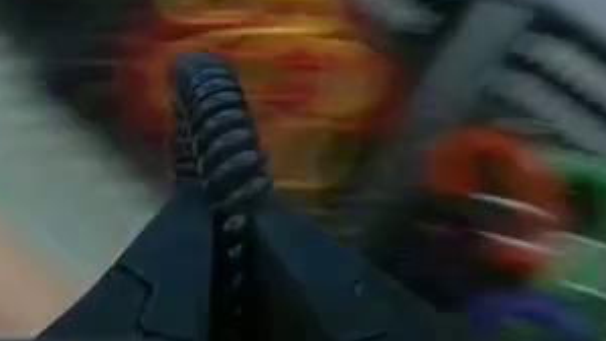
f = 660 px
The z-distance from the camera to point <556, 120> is 30.5 cm.
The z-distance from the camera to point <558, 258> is 28.1 cm.
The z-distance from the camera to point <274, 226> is 8.9 cm.
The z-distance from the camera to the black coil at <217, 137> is 10.4 cm.
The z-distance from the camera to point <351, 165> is 26.7 cm.
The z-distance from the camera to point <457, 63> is 27.0 cm.
